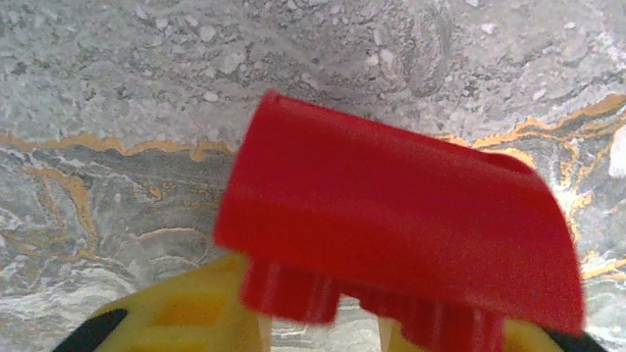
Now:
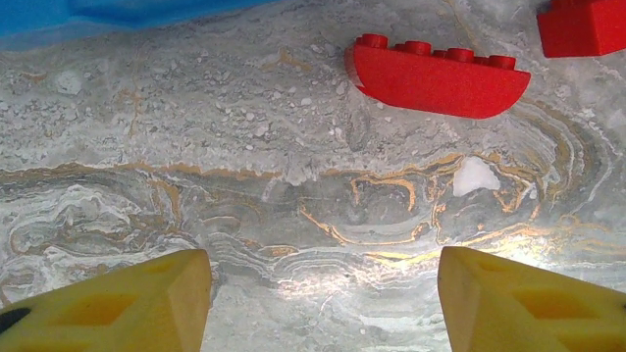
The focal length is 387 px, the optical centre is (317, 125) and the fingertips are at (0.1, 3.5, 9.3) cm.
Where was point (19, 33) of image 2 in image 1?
out of view
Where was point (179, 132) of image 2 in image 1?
[70, 73]
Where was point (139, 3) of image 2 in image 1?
out of view
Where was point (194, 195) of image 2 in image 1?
[116, 192]
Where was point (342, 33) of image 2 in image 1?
out of view
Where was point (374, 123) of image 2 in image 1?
[459, 37]
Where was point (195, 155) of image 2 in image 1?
[108, 116]
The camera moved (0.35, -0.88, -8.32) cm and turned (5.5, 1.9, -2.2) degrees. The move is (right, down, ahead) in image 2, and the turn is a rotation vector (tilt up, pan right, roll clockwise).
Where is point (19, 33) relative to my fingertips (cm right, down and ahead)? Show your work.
Match in image 1: out of view, so can't triangulate
Depth ~ 9.7 cm
Right of the camera = (x - centre x) * depth / focal length = (19 - 317) * 9.7 / 387 = -7.5 cm
Down from the camera = (y - centre y) * depth / focal length = (33 - 125) * 9.7 / 387 = -2.3 cm
From the fingertips = (right, down, depth) - fingertips = (-7.5, -2.3, 9.7) - (0.1, 3.5, 9.3) = (-7.6, -5.8, 0.4) cm
Is that point where the fingertips would close? no
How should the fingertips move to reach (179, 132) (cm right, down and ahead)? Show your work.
Match in image 1: (70, 73)
Lens distortion: small
Corrected for the turn = (70, 73) rotated by (-5.5, -1.9, 2.2) degrees = (56, 100)
Parallax in x = 56 - 179 = -123 px
Pixels from centre = 56 - 317 = -261 px
Depth = (focal length * move right - pixels from centre * move ahead) / parallax = (387 * 0.35 - (-261) * (-8.32)) / (-123) = (135.45 - 2171.52) / (-123) = -2036.07 / (-123) = 16.6 cm
Right of the camera = (x - centre x) * depth / focal length = (179 - 317) * 16.6 / 387 = -5.9 cm
Down from the camera = (y - centre y) * depth / focal length = (132 - 125) * 16.6 / 387 = 0.3 cm
From the fingertips = (right, down, depth) - fingertips = (-5.9, 0.3, 16.6) - (0.1, 3.5, 9.3) = (-6.0, -3.2, 7.3) cm
Is that point where the fingertips would close? no
